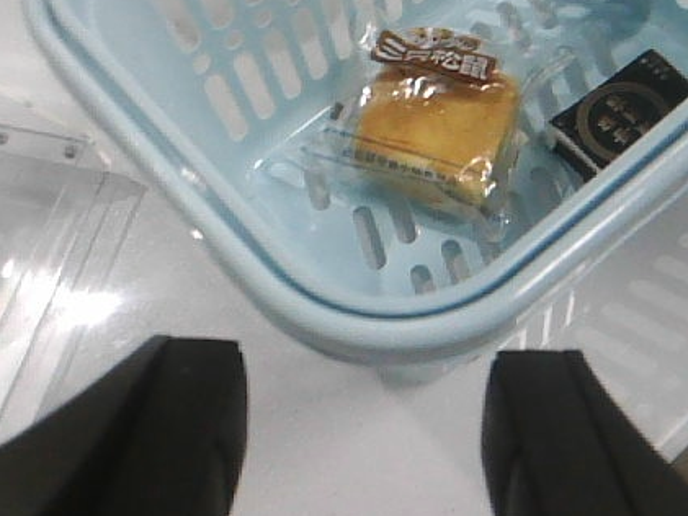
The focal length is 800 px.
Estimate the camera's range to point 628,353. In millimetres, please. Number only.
396
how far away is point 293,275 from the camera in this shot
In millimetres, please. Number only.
230
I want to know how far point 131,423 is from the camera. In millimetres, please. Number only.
96
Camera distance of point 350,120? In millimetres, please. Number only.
409
